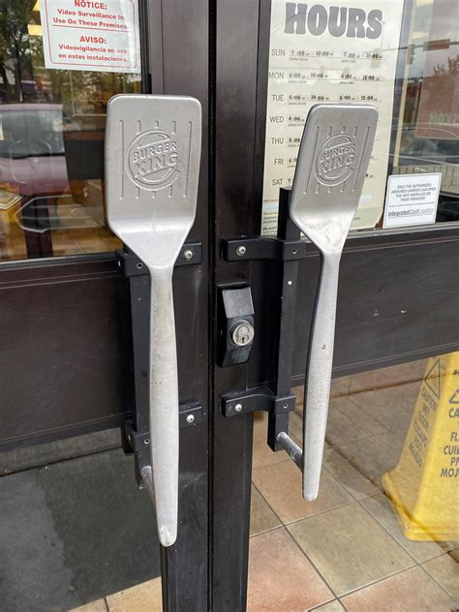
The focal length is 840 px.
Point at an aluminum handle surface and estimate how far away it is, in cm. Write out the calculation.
Position in the image: (156, 241)
Endpoints: (144, 94), (168, 543)
Apparent size = sqrt((168 - 144)**2 + (543 - 94)**2) = 450 px
True size ~ 49.2 cm
Distance from the camera = focal length * true size / apparent size = 840 * 49.2 / 450 = 91.8 cm
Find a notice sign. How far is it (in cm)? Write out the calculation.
Position in the image: (412, 199)
Endpoints: (382, 225), (441, 173)
Apparent size = sqrt((441 - 382)**2 + (225 - 173)**2) = 79 px
True size ~ 11.2 cm
Distance from the camera = focal length * true size / apparent size = 840 * 11.2 / 79 = 119.1 cm
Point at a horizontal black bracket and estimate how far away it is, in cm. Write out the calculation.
Position in the image: (141, 269)
Endpoints: (116, 264), (201, 253)
Apparent size = sqrt((201 - 116)**2 + (264 - 253)**2) = 86 px
True size ~ 10.2 cm
Distance from the camera = focal length * true size / apparent size = 840 * 10.2 / 86 = 99.6 cm
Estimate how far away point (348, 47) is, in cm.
109.2
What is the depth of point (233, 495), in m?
1.218
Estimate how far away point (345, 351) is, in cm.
123.2
